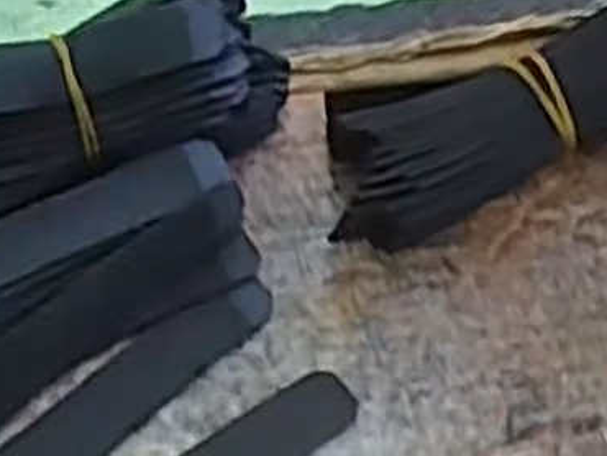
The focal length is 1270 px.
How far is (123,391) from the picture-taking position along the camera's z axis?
1.134ft

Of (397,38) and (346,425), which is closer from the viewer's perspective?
(346,425)

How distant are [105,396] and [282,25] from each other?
0.489ft

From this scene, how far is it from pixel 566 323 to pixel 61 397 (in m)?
0.14

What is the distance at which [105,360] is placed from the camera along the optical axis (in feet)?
1.15

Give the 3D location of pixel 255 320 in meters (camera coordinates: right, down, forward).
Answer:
(-0.014, 0.027, 0.363)

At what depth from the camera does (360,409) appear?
35.0 cm

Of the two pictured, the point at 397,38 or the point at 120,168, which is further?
the point at 397,38

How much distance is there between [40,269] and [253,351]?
0.06m

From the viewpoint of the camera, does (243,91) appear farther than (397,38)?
No

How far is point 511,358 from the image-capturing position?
36.3 cm

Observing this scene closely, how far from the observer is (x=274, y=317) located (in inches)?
14.34

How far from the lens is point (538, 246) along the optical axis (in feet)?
1.25

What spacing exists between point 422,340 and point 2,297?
4.69 inches

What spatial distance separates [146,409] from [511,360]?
10.3 cm

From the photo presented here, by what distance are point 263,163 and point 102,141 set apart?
56 millimetres

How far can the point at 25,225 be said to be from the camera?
13.80 inches

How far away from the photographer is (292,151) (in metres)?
0.39

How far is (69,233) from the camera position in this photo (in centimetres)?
34.6

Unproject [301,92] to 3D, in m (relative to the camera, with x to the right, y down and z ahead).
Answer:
(-0.001, -0.043, 0.404)

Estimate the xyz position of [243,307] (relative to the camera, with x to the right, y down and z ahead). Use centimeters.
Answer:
(-1.7, 2.3, 36.4)
